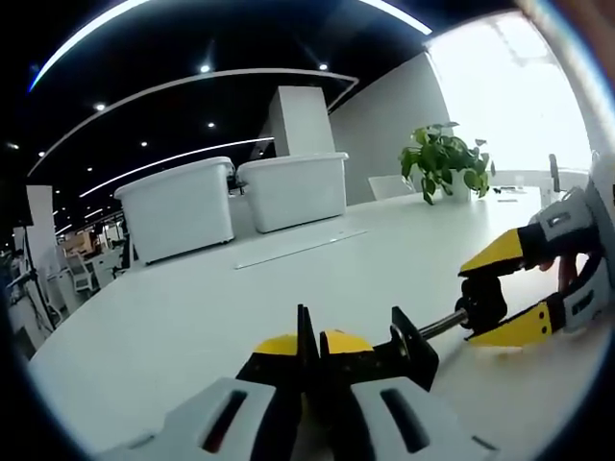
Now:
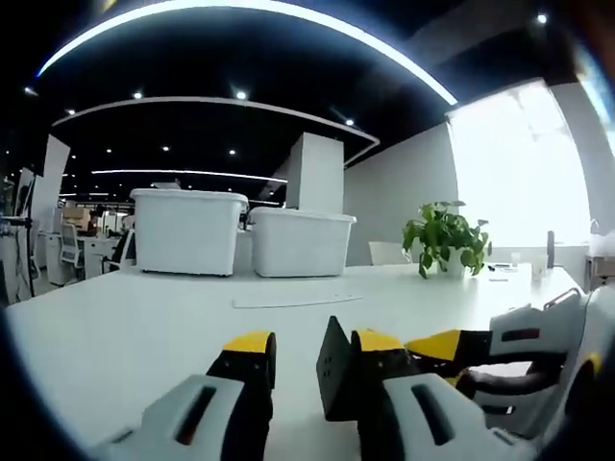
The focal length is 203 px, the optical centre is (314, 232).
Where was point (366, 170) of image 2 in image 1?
[351, 110]
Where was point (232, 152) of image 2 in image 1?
[210, 125]
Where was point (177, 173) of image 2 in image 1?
[161, 163]
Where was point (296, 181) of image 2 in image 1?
[282, 136]
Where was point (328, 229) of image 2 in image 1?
[320, 169]
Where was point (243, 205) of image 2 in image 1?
[227, 166]
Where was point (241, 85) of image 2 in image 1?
[203, 59]
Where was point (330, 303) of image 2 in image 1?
[336, 242]
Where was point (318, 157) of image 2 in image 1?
[299, 108]
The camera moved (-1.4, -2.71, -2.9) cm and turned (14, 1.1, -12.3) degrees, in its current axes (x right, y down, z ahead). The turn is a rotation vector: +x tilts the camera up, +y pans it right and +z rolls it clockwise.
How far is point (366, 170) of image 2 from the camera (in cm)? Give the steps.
Match in image 1: (351, 110)
Lens distortion: too large to triangulate
Estimated depth ~ 380.2 cm
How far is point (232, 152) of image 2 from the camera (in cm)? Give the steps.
Match in image 1: (210, 125)
Lens distortion: too large to triangulate
Estimated depth ~ 392.4 cm
